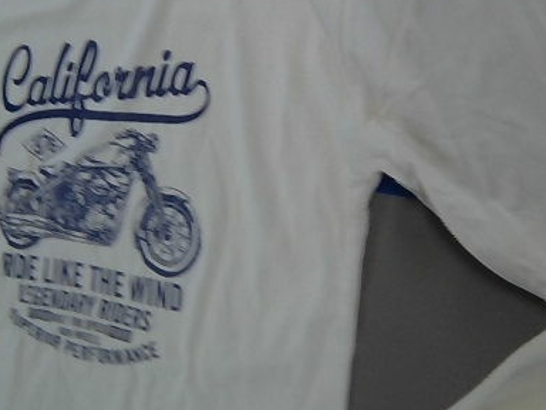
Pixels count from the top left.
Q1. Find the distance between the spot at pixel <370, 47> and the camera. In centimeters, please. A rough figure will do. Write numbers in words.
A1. thirty-three centimetres

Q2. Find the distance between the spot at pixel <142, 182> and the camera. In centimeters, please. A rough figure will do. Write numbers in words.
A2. forty-two centimetres

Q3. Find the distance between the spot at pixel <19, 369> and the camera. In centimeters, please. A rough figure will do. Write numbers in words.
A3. forty-eight centimetres

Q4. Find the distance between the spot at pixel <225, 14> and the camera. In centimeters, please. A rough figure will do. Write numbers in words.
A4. thirty-eight centimetres

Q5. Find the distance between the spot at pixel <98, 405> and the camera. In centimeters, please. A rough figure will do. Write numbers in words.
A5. forty-five centimetres

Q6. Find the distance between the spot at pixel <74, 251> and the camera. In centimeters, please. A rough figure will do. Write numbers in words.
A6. forty-five centimetres

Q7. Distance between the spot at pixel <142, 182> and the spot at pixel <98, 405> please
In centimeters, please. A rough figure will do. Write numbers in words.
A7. fifteen centimetres

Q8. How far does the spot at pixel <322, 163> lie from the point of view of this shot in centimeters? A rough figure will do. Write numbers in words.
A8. thirty-six centimetres

